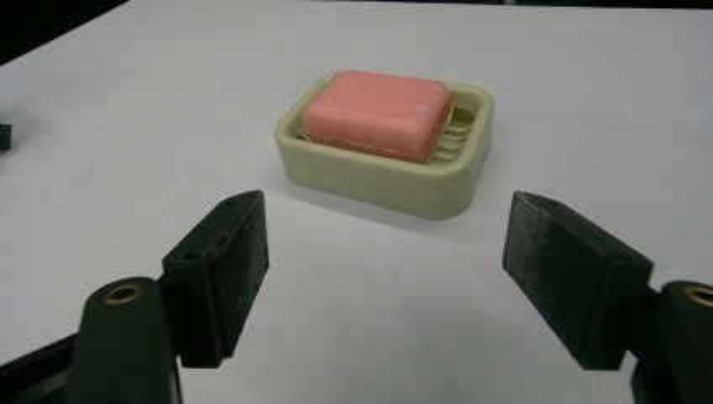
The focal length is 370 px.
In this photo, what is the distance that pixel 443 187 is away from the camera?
0.19m

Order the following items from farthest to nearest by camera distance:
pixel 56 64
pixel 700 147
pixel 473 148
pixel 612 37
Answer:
1. pixel 56 64
2. pixel 612 37
3. pixel 700 147
4. pixel 473 148

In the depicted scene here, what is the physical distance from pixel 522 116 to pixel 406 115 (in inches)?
4.05

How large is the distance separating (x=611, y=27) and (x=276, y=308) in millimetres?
351

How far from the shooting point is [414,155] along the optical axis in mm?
194

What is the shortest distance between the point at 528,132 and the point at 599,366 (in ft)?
0.65

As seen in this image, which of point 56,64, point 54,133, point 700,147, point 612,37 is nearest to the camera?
point 700,147

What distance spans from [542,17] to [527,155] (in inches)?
7.70

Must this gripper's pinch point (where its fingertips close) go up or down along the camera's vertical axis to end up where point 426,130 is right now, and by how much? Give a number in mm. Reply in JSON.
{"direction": "up", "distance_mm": 44}

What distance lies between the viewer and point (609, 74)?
0.27 metres

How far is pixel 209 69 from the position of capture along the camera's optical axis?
367 mm

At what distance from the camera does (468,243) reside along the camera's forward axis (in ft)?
0.62

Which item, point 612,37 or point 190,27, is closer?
point 612,37

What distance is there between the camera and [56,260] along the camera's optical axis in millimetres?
224

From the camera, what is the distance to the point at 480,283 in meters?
0.17

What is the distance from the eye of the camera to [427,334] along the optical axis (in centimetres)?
16.2

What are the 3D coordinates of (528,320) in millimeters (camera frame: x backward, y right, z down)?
(-159, 76, 52)

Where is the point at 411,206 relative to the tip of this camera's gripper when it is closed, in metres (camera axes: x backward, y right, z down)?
(-0.089, 0.022, -0.004)

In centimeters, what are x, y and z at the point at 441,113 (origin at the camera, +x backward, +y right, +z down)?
(-20.4, 4.8, -4.9)

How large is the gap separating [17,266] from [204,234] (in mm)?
235

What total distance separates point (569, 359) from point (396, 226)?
0.10 meters

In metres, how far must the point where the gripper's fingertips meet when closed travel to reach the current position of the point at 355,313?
0.08

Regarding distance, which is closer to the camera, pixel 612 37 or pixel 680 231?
pixel 680 231

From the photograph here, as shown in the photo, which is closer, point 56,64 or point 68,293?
point 68,293

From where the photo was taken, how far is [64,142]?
1.040 ft

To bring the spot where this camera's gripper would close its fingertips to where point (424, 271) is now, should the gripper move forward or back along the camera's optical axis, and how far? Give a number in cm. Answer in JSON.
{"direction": "forward", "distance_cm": 7.0}

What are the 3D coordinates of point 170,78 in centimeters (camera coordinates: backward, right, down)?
(-36.7, -18.7, -12.4)
